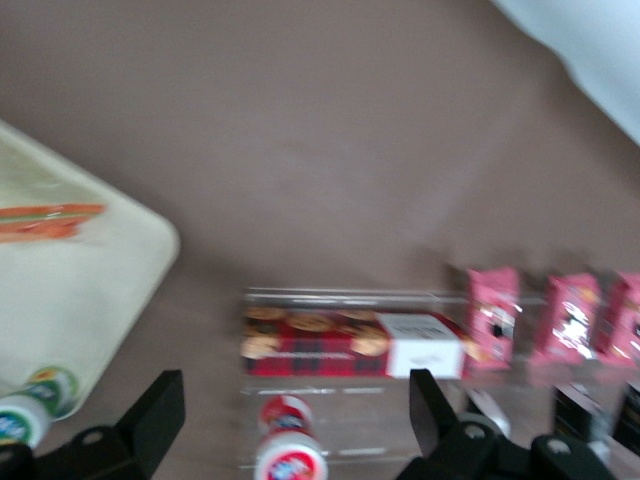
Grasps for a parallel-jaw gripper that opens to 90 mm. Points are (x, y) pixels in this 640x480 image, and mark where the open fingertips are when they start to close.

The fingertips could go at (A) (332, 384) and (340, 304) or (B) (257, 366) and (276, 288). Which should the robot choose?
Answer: A

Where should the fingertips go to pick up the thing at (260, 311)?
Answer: [[365, 308], [389, 380]]

